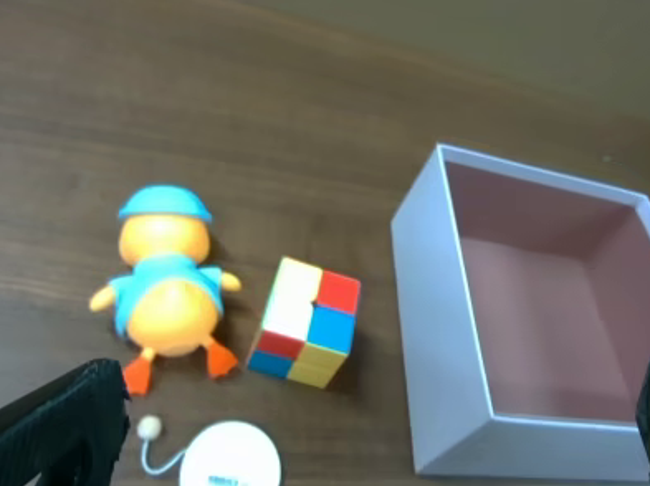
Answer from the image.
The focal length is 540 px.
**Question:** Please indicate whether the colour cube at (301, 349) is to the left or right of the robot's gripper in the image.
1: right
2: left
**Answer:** 2

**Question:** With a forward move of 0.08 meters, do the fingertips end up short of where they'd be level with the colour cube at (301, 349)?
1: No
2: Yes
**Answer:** 2

